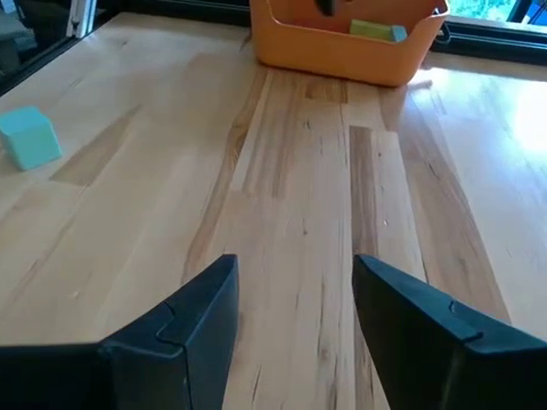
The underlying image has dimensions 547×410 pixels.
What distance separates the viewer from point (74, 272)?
0.667 ft

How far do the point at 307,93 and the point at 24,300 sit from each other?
0.986ft

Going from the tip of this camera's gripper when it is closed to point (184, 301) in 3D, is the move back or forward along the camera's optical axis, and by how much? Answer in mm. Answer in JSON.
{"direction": "back", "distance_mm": 35}

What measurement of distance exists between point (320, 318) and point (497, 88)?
384 millimetres

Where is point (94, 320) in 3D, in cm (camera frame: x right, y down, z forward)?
(-9.1, 5.8, 18.4)

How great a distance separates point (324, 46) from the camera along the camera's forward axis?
38.0 cm

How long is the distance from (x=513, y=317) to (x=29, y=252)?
0.916 ft

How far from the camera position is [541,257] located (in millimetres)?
244

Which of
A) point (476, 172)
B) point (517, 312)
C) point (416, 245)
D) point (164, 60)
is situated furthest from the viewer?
point (164, 60)

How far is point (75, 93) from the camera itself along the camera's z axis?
34.3cm

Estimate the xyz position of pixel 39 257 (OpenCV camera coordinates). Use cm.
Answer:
(-13.4, 3.0, 20.8)

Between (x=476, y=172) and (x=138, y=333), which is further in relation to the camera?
(x=476, y=172)

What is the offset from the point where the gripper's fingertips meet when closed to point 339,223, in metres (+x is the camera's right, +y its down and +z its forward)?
(0.036, -0.006, 0.141)

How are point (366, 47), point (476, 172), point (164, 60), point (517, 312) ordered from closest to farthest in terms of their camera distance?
point (517, 312) → point (476, 172) → point (366, 47) → point (164, 60)

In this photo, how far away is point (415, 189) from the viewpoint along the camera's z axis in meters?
0.283

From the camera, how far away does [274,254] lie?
22.6 cm

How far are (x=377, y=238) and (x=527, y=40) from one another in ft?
1.534

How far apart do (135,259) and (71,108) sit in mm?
188

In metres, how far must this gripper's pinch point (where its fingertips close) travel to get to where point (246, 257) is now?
0.117

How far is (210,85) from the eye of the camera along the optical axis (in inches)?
14.75

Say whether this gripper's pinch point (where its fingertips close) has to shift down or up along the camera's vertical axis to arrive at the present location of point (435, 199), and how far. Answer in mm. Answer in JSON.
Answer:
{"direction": "up", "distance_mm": 22}

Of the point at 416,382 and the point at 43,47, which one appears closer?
the point at 416,382

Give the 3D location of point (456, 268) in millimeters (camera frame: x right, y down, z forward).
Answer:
(114, 39, 232)

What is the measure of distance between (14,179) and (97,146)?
62mm

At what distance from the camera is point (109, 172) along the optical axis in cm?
26.6

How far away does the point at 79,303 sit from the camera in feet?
0.624

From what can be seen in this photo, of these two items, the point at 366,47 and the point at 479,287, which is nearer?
the point at 479,287
